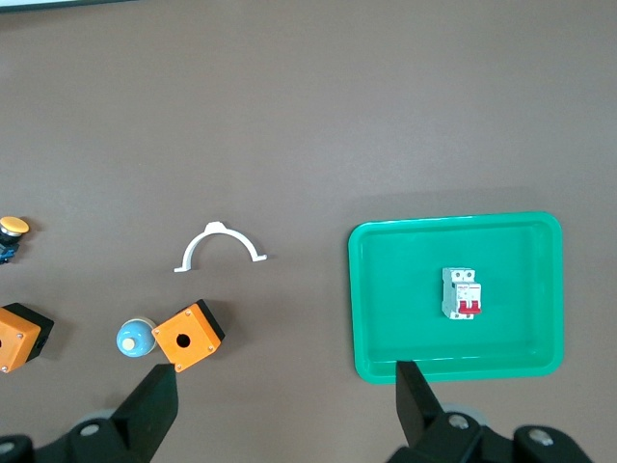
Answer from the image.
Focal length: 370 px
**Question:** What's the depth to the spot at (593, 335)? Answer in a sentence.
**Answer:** The distance from the camera to the spot at (593, 335) is 61.4 centimeters.

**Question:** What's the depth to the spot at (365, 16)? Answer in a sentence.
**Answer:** The distance from the camera to the spot at (365, 16) is 58.5 centimeters.

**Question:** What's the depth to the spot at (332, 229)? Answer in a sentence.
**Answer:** The distance from the camera to the spot at (332, 229) is 61.3 centimeters.

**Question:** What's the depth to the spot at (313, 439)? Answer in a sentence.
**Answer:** The distance from the camera to the spot at (313, 439) is 64.3 centimeters.

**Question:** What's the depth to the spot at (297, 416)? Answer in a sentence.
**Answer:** The distance from the camera to the spot at (297, 416) is 64.0 centimeters.

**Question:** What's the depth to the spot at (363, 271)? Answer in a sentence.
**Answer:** The distance from the camera to the spot at (363, 271) is 61.5 centimeters.

